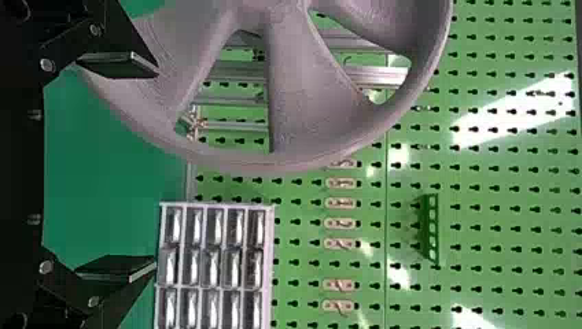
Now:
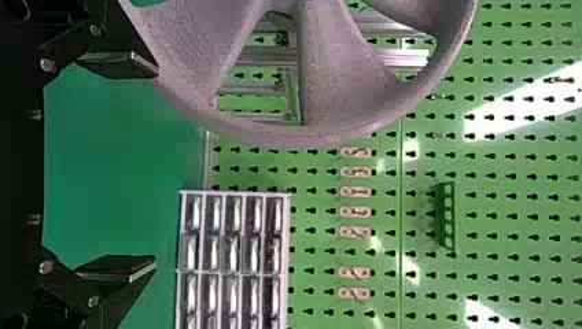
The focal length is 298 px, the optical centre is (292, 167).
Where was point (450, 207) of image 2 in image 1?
[434, 219]
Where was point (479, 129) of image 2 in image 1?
[464, 141]
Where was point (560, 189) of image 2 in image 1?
[543, 202]
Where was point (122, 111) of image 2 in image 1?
[96, 124]
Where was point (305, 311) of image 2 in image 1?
[289, 325]
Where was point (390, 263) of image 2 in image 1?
[375, 276]
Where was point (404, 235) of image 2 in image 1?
[388, 247]
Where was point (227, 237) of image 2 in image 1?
[207, 251]
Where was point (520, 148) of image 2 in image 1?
[504, 160]
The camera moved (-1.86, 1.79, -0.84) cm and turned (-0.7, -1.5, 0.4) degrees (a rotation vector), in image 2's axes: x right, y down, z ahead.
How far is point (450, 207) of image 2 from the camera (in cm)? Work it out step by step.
Same point in image 1: (434, 219)
Lens distortion: small
Without the rotation = (434, 219) rotated by (0.7, 1.5, -0.4) degrees = (444, 215)
Disparity in y = 215 - 207 = 8 px, too small to triangulate
Estimated depth ≈ 68.5 cm
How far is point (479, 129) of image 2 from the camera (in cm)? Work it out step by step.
Same point in image 1: (464, 141)
Lens distortion: small
Without the rotation = (464, 141) rotated by (0.7, 1.5, -0.4) degrees = (475, 136)
Disparity in y = 136 - 129 = 7 px, too small to triangulate
Estimated depth ≈ 74.6 cm
